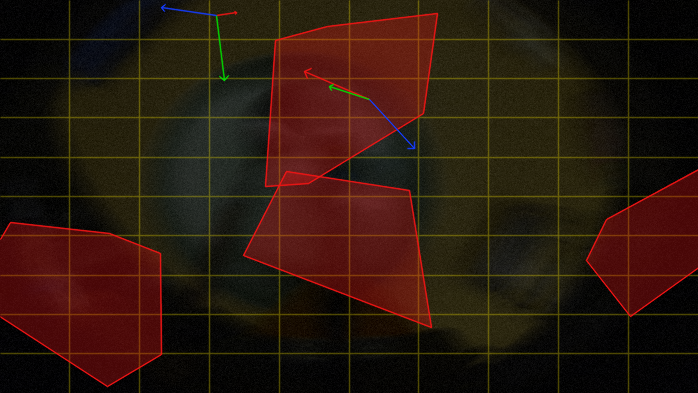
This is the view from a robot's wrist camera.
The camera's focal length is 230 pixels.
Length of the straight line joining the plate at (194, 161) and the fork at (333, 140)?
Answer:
They're about 0.112 meters apart.
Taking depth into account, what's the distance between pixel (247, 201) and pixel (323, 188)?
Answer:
About 0.059 meters, straight-line.
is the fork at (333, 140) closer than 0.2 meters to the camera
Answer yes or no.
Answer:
Yes
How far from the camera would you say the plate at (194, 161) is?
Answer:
0.147 meters or so.
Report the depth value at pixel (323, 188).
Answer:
0.165 meters.
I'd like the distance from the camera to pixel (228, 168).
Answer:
Close to 0.155 meters.
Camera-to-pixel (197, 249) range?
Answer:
About 0.146 meters.
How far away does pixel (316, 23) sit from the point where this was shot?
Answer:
The depth is 0.158 meters.
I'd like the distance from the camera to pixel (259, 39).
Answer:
Close to 0.154 meters.
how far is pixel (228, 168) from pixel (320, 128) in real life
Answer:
Close to 0.078 meters.
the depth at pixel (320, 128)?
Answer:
Approximately 0.156 meters.
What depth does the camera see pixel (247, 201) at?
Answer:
About 0.161 meters from the camera.
